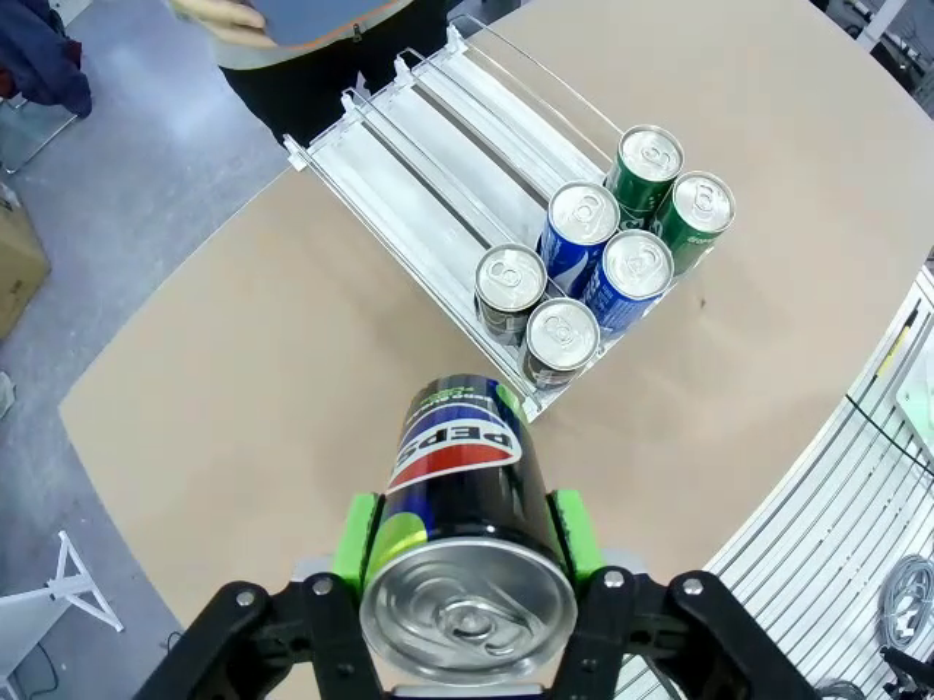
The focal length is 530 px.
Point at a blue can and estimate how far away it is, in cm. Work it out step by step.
Location: (581, 222)
Edges: (548, 219), (601, 250)
Apparent span = √((601 - 548)² + (250 - 219)²) = 61 px
Actual span ≈ 4.3 cm
Depth = focal length · actual span / apparent span = 530 · 4.3 / 61 = 37.4 cm
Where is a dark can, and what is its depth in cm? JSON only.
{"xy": [469, 604], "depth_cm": 10.4}
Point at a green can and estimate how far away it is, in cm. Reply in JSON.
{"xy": [698, 210], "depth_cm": 35.5}
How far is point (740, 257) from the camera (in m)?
0.492
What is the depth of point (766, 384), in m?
0.468
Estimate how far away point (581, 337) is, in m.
0.359
